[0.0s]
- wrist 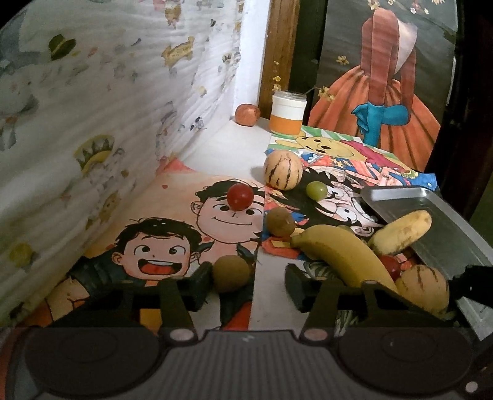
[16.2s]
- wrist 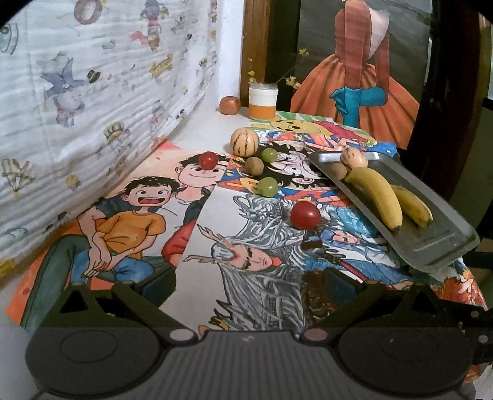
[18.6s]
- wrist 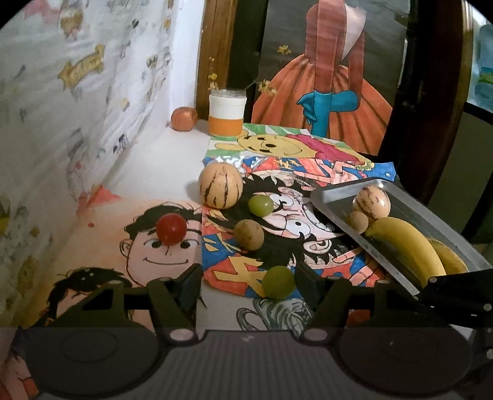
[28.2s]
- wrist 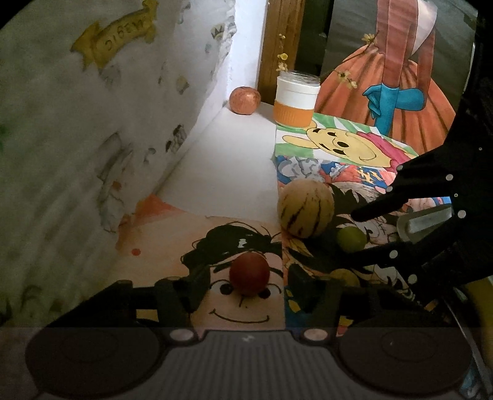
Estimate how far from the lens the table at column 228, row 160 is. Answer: 300 millimeters
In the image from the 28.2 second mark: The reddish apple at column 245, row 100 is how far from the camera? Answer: 415 millimeters
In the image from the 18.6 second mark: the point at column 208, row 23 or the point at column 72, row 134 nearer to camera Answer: The point at column 72, row 134
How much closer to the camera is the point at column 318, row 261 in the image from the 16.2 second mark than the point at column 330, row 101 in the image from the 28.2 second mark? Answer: 459 millimeters
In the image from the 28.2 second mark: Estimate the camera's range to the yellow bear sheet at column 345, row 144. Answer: 404 millimeters
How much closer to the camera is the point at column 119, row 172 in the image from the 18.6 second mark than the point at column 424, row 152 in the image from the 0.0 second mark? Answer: 471 millimeters
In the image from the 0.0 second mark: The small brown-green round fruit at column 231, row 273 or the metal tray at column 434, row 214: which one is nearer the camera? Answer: The small brown-green round fruit
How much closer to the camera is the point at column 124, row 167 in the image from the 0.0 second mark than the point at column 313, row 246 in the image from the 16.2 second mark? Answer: 63 millimeters
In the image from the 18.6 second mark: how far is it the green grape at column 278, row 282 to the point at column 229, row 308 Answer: 41 millimeters
